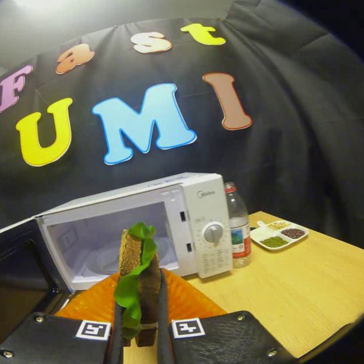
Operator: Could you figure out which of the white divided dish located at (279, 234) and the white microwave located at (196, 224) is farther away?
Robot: The white divided dish sits farther back.
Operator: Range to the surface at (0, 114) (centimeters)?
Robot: Close to 59 centimeters.
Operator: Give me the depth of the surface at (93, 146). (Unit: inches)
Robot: Roughly 25 inches from the viewpoint.
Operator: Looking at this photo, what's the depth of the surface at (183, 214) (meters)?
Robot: The depth is 0.36 meters.
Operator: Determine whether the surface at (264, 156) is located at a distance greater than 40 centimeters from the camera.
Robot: yes
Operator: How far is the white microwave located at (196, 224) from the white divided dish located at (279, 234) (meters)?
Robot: Around 0.30 meters.
